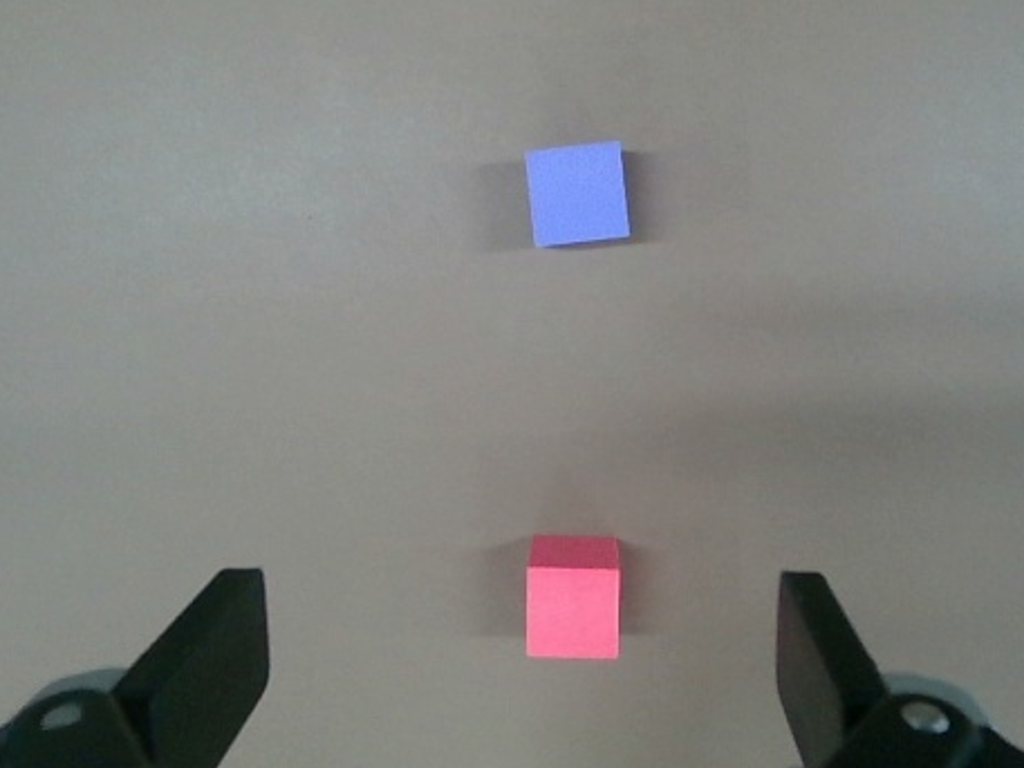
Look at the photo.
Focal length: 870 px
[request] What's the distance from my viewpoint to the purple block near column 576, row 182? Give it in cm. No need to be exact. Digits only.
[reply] 54
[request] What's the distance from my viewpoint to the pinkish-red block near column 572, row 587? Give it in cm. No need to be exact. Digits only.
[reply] 57
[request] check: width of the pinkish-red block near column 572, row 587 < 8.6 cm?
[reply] yes
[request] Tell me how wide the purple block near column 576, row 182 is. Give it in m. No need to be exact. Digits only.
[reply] 0.06
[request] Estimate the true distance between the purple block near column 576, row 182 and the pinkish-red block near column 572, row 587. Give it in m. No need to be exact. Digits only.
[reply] 0.26
